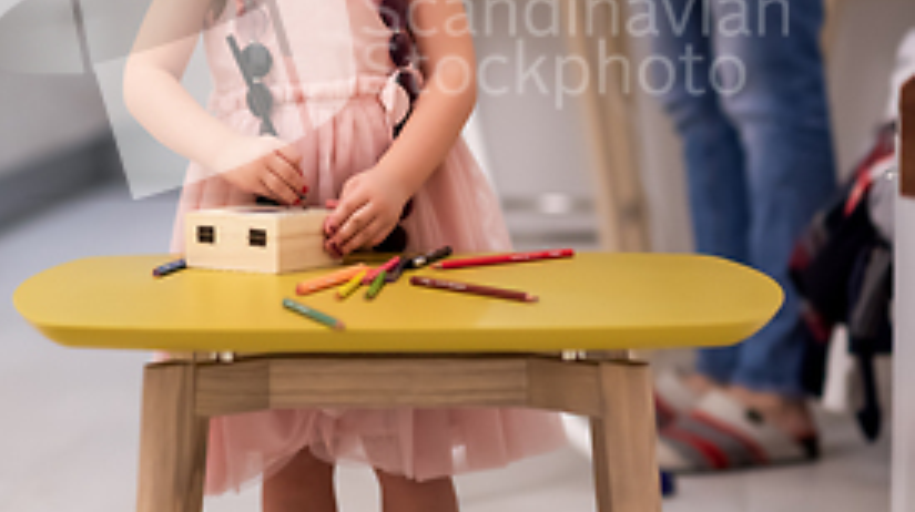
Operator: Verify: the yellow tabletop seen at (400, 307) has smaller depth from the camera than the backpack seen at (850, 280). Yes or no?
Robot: Yes
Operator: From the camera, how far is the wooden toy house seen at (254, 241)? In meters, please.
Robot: The estimated depth of the wooden toy house seen at (254, 241) from the camera is 2.299m.
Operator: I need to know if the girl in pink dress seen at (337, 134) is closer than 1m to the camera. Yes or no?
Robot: No
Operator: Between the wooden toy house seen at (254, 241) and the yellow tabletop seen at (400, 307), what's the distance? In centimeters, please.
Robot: The 3D distance between the wooden toy house seen at (254, 241) and the yellow tabletop seen at (400, 307) comes to 17.9cm.
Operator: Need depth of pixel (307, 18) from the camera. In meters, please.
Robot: From where the picture was taken, pixel (307, 18) is about 2.490m away.
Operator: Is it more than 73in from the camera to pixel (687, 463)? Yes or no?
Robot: Yes
